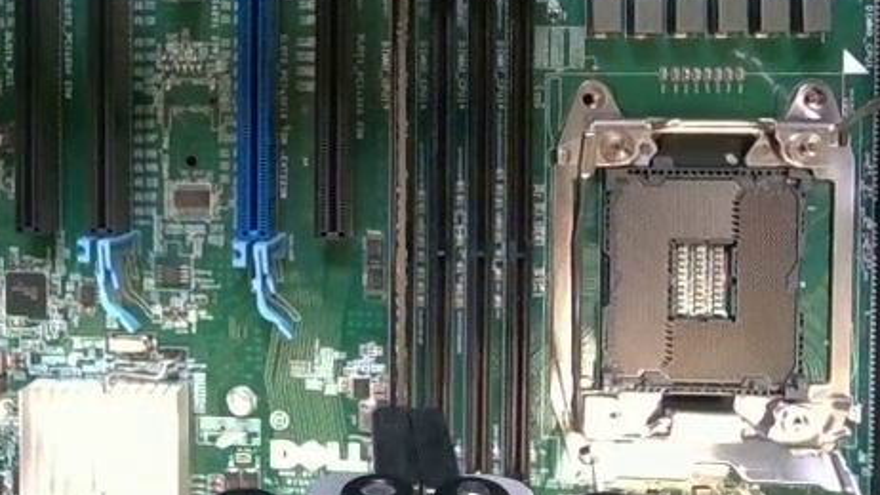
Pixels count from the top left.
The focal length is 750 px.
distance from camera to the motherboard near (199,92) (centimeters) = 20.5
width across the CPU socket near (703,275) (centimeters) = 7.7
